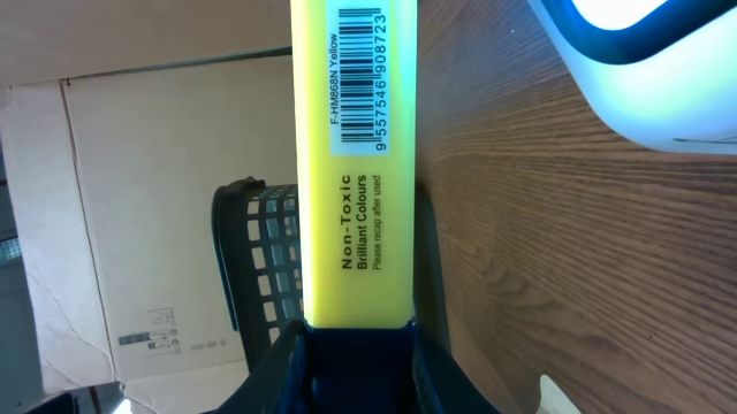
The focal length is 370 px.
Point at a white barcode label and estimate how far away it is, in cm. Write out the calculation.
Location: (349, 81)
Endpoints: (328, 77), (388, 77)
Span in pixels = 388 - 328 = 60 px
True span ≈ 1.2 cm
Depth = focal length * true span / span in pixels = 370 * 1.2 / 60 = 7.4 cm
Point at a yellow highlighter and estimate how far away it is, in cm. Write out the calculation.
Location: (354, 35)
Endpoints: (298, 164), (413, 164)
Span in pixels = 413 - 298 = 115 px
True span ≈ 2.4 cm
Depth = focal length * true span / span in pixels = 370 * 2.4 / 115 = 7.7 cm
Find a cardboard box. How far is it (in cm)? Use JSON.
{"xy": [127, 144], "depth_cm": 77.6}
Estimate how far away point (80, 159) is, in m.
0.773
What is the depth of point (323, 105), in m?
0.075
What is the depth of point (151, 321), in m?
0.815
